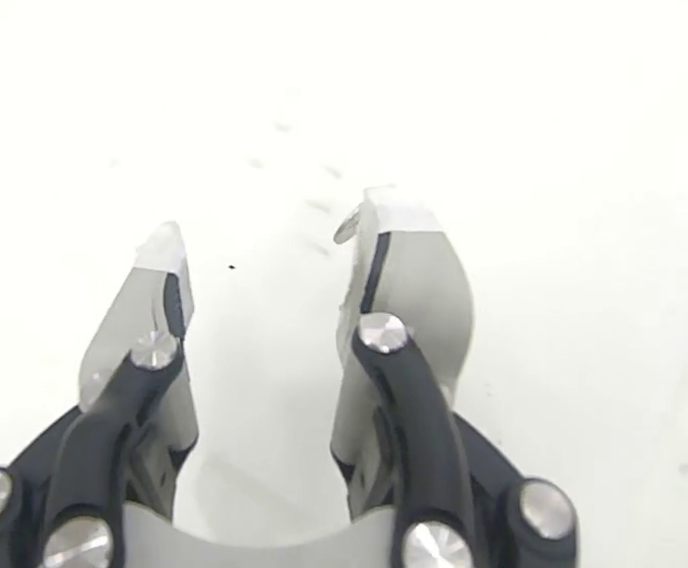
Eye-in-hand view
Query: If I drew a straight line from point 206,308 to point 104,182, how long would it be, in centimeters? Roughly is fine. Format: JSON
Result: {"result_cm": 7}
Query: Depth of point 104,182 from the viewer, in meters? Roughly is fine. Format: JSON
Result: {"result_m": 0.18}
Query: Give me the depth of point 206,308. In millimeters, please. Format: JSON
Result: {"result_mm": 169}
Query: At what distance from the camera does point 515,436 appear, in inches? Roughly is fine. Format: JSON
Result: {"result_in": 6}
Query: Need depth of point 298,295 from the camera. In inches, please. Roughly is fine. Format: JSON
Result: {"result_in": 7}
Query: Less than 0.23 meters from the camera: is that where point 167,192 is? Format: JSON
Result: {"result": true}
